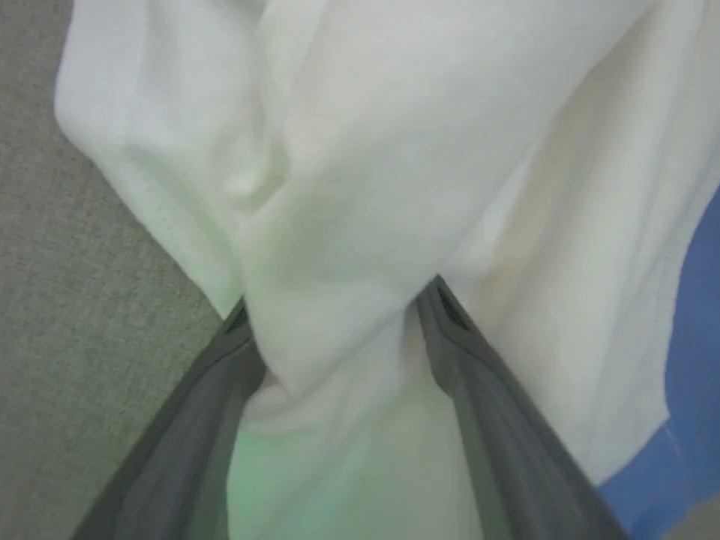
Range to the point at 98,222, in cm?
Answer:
approximately 8.5 cm
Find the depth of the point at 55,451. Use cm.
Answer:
approximately 8.8 cm
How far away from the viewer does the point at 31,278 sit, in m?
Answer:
approximately 0.084 m
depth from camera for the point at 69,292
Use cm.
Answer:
approximately 8.6 cm
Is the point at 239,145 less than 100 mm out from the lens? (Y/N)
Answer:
Y
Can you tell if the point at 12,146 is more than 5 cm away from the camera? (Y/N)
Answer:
Y
